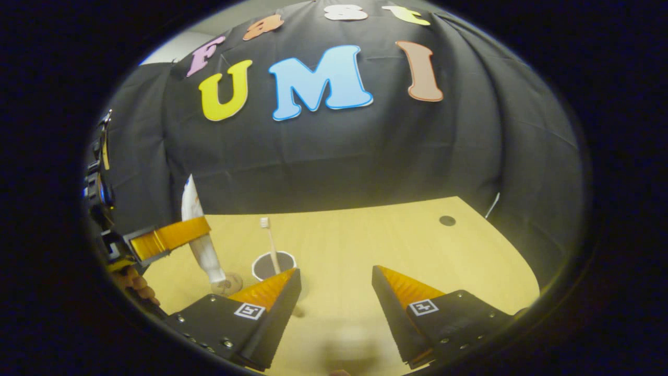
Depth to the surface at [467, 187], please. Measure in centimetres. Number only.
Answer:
55.3
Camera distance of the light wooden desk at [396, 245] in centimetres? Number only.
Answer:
37.4
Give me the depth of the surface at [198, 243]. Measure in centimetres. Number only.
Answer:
14.4
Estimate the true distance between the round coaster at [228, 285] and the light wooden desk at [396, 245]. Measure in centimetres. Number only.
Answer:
42.0
